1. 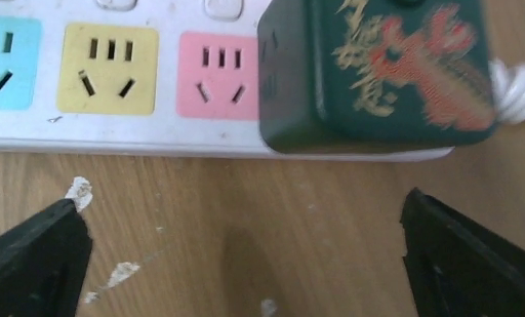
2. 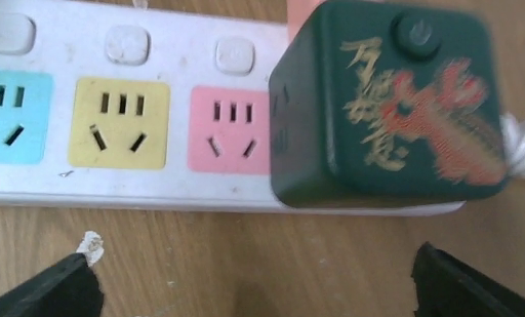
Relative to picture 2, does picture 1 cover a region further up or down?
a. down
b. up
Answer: a. down
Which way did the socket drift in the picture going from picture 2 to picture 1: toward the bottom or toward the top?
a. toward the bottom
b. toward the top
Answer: b. toward the top
